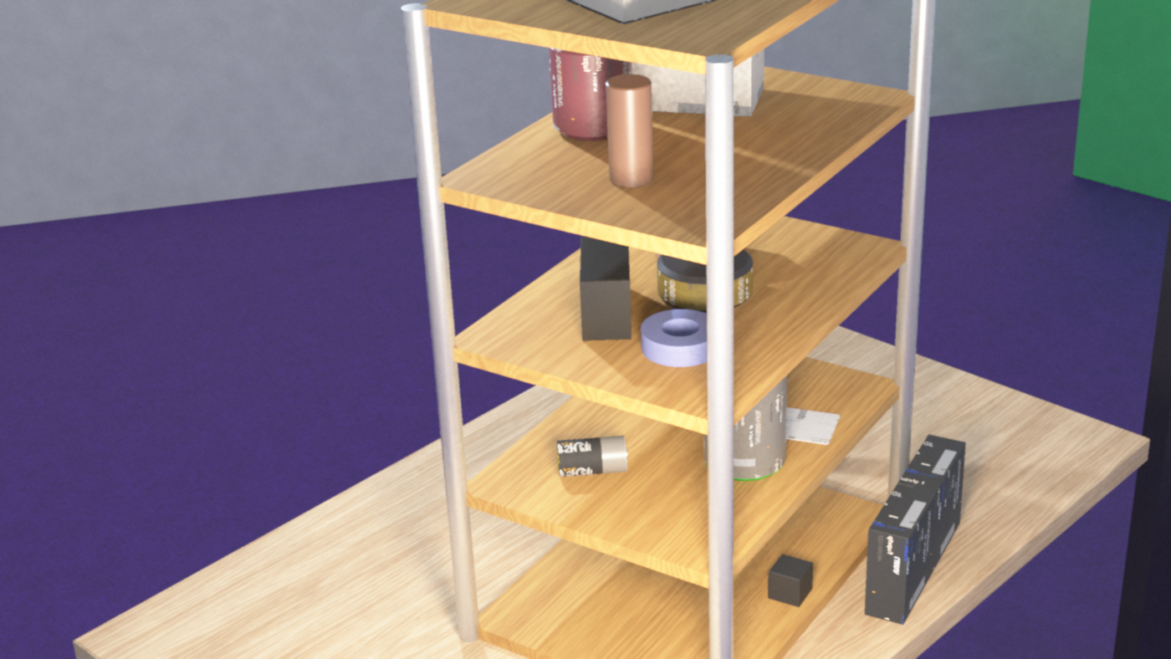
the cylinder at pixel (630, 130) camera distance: 138cm
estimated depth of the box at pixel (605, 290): 147cm
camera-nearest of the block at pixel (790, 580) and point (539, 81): The block at pixel (790, 580)
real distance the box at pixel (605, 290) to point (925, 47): 36cm
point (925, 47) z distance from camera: 153cm
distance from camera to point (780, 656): 159cm
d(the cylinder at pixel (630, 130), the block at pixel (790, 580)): 49cm
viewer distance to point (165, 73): 465cm
